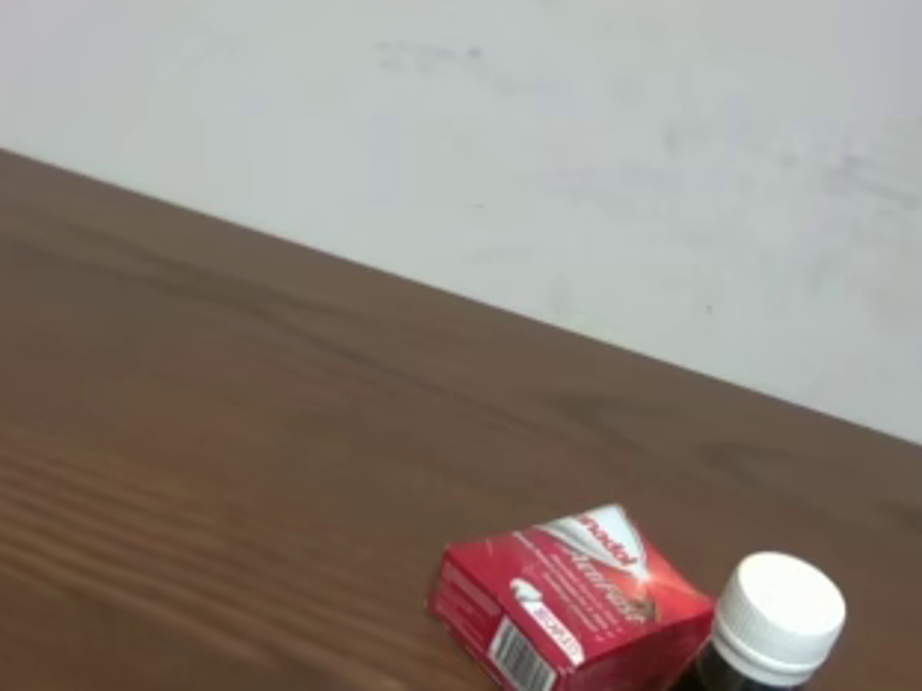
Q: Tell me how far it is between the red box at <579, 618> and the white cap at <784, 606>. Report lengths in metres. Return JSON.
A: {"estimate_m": 0.101}
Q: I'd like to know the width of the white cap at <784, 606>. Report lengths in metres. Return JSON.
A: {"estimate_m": 0.030}
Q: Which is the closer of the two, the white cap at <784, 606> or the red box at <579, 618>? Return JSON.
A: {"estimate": "white cap"}
